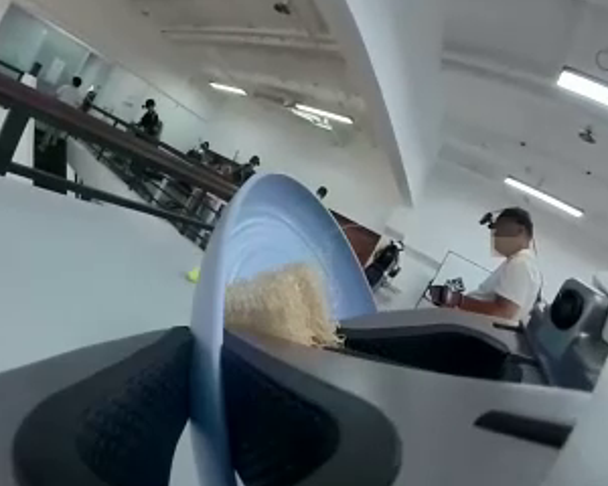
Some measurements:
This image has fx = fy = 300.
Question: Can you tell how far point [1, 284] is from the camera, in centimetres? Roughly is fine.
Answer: 29 cm

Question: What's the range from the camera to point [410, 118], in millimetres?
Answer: 3294 mm

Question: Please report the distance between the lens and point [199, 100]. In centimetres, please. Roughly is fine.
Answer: 597 cm

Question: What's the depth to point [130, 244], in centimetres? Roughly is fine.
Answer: 71 cm

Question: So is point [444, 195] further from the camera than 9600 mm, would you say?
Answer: no

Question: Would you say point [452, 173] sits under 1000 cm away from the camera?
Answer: yes

